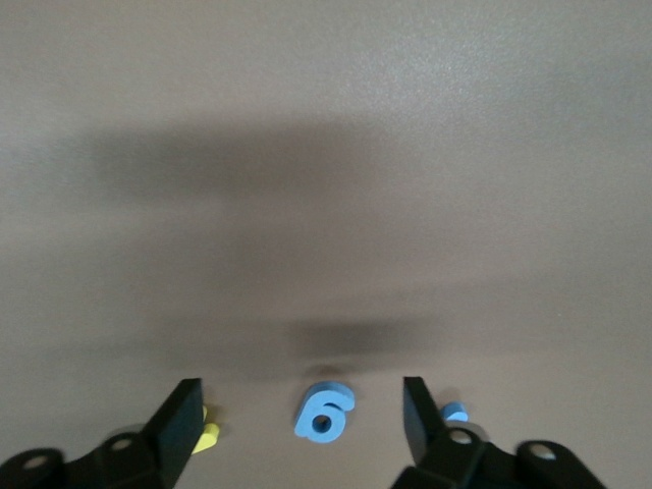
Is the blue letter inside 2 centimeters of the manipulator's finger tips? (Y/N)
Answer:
N
